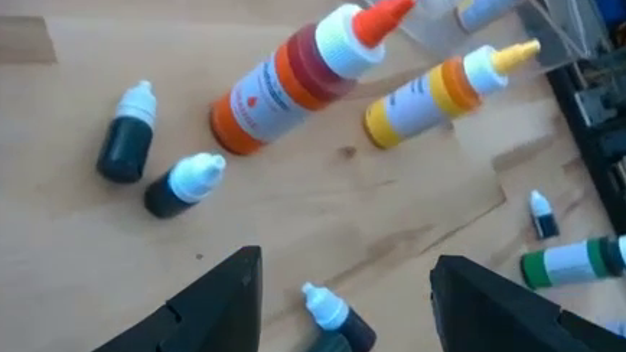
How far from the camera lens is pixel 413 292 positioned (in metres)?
0.310

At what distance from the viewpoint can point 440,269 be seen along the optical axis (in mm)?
98

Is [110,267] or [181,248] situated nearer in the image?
[110,267]

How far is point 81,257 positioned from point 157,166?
0.054 m

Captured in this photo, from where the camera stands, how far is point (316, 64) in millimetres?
193

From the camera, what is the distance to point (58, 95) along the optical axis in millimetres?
198

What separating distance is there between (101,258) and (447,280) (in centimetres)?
14.8

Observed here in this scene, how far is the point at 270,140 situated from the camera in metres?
0.237

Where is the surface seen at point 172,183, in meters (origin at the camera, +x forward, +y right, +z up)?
(0.191, -0.058, -0.003)

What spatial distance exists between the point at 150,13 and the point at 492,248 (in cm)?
32.1

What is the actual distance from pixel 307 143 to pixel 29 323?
176 mm

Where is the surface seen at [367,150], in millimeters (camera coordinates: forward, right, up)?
(329, 38, 18)

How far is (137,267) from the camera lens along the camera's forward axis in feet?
0.647

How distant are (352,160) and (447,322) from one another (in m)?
0.223

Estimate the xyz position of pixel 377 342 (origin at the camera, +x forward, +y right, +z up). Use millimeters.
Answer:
(274, 38, -99)

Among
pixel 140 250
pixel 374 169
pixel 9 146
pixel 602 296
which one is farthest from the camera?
pixel 602 296

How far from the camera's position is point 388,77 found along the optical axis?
37.8 cm

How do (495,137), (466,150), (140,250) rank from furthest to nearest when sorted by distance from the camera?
(495,137) → (466,150) → (140,250)

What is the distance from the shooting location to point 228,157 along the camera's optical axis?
0.810 ft

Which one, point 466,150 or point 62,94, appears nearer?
point 62,94

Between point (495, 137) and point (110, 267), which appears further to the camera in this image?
point (495, 137)

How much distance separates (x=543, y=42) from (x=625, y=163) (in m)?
0.417

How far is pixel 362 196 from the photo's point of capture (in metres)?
0.309
